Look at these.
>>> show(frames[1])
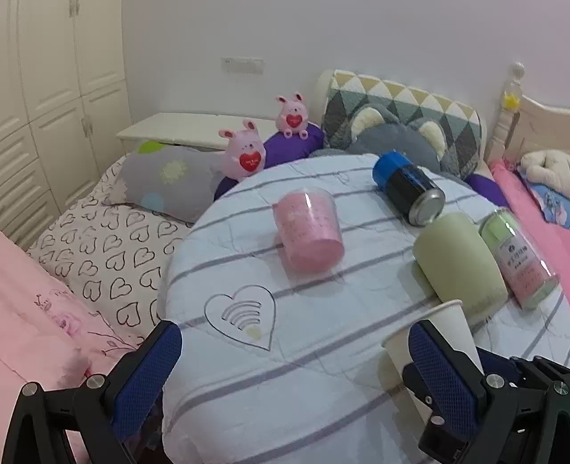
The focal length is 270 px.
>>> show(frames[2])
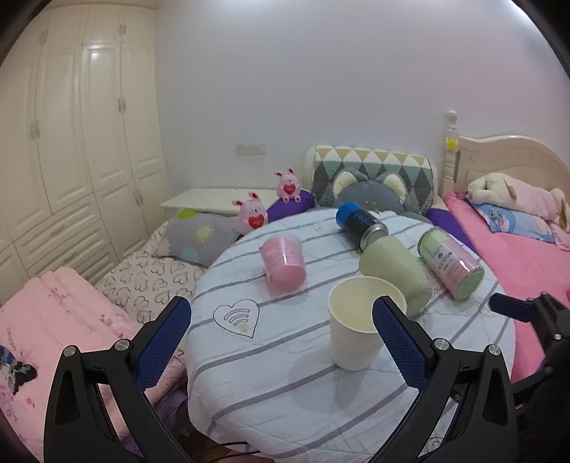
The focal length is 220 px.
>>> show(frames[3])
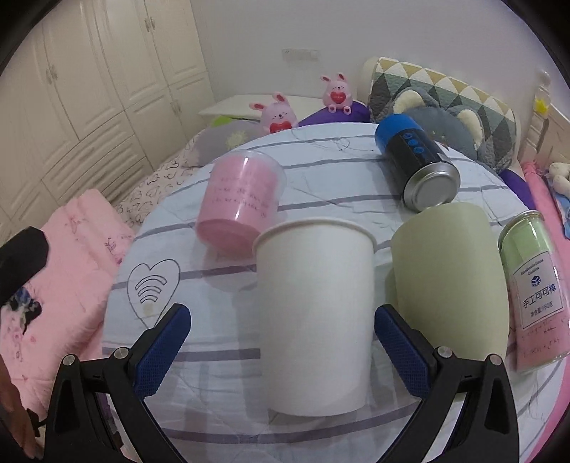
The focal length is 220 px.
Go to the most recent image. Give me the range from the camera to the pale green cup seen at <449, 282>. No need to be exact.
Roughly 8 centimeters.
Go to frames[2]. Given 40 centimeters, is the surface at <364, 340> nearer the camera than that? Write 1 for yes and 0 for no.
1
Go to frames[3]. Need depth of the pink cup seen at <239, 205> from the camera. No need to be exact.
Its depth is about 15 centimeters.
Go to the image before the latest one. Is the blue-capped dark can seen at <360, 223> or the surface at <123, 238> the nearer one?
Going with the blue-capped dark can seen at <360, 223>.
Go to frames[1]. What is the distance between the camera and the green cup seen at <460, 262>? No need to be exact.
22 centimeters, roughly.
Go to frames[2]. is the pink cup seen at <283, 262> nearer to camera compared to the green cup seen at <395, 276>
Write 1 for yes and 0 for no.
0
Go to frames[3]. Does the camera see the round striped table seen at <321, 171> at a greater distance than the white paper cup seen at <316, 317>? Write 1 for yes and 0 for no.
1
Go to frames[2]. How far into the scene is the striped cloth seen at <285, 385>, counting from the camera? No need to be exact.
19 centimeters, roughly.
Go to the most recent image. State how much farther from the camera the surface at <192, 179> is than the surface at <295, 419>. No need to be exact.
Just about 16 centimeters.
